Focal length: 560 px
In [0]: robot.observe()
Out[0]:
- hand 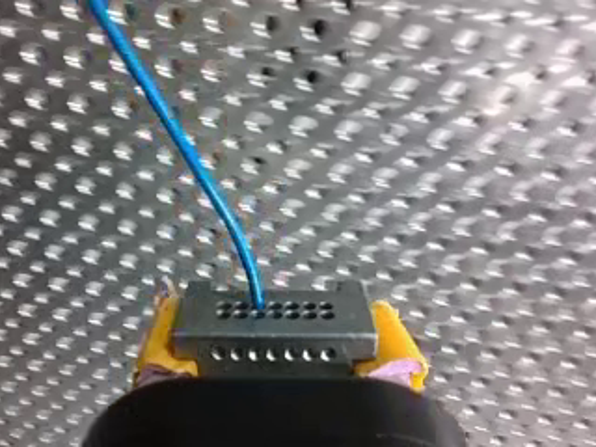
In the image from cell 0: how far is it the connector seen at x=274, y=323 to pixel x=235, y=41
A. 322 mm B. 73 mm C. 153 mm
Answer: C
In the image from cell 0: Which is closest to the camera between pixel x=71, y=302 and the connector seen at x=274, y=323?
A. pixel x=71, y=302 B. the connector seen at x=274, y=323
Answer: B
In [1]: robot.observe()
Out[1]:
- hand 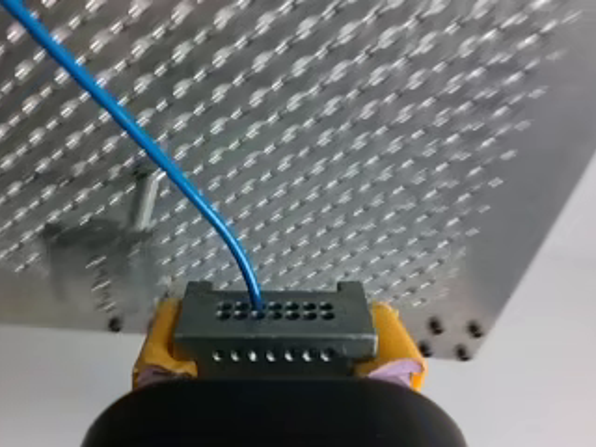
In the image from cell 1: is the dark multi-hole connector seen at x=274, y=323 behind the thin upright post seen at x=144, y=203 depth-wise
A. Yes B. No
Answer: B
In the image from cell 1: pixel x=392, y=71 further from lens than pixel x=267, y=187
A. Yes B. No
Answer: B
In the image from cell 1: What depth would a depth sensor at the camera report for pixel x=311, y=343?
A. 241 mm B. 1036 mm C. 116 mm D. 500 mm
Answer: C
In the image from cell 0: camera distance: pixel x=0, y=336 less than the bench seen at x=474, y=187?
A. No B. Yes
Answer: A
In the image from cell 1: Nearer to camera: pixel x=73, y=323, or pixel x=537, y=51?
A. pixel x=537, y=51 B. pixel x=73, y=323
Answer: A
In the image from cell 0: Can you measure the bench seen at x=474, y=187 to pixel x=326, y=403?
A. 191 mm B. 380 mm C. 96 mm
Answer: A
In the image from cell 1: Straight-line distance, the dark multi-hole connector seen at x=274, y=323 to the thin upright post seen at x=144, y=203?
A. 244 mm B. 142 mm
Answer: A
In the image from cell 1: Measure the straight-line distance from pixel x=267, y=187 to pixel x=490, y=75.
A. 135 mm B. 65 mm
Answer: A
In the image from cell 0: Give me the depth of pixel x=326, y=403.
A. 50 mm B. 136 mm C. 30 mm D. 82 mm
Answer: D
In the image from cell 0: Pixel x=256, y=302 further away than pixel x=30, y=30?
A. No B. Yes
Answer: A
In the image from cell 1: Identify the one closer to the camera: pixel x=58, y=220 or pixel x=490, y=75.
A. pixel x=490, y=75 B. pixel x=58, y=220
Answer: A
